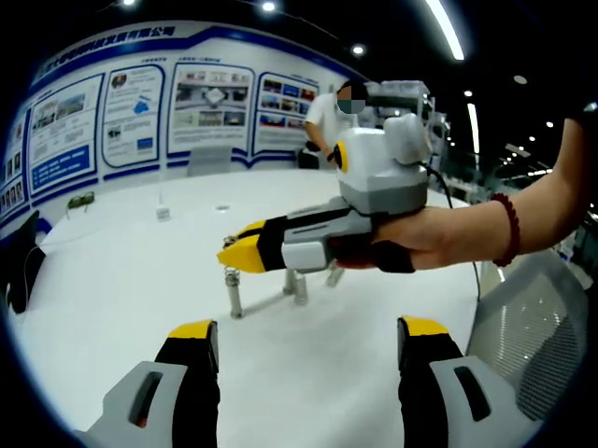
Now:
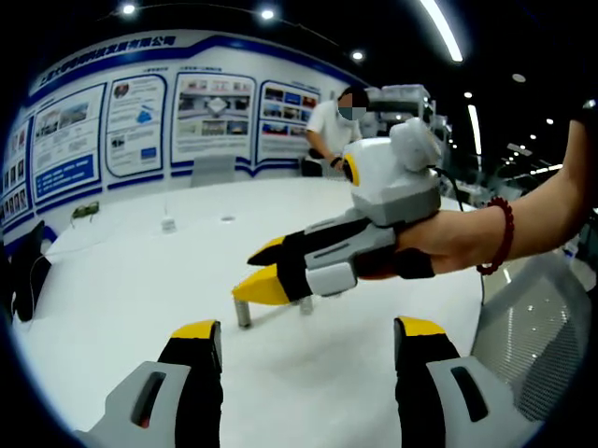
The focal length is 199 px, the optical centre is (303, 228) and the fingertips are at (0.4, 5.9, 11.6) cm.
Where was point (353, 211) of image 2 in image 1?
[339, 199]
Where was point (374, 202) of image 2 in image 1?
[359, 189]
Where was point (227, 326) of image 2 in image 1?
[220, 316]
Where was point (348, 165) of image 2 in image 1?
[339, 152]
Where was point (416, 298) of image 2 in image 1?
[405, 293]
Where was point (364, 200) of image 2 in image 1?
[350, 187]
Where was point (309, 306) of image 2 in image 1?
[305, 298]
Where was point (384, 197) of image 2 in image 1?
[370, 185]
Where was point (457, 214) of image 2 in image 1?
[443, 210]
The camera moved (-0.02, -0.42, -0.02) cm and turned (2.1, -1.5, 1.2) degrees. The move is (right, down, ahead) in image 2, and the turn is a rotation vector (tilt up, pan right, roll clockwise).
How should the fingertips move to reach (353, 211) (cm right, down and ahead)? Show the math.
Match in image 1: (339, 199)
Lens distortion: small
Without the rotation = (339, 199) rotated by (-2.1, 1.5, -1.2) degrees = (344, 205)
Parallax in x = 344 − 353 = -9 px, too small to triangulate
Depth by eye ≈ 19.8 cm
Right of the camera ≈ 5.1 cm
Down from the camera ≈ -1.8 cm
Offset = (right, down, depth) − fingertips = (5.1, -1.8, 19.8) − (0.4, 5.9, 11.6) = (4.7, -7.7, 8.2) cm
Would closing now pinch that exact spot? no
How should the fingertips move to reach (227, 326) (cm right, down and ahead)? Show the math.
Match in image 1: (220, 316)
Lens distortion: too large to triangulate
Depth by eye ≈ 20.5 cm
Right of the camera ≈ -9.2 cm
Down from the camera ≈ 11.7 cm
Offset = (right, down, depth) − fingertips = (-9.2, 11.7, 20.5) − (0.4, 5.9, 11.6) = (-9.6, 5.8, 8.9) cm
Would closing now pinch that exact spot? no
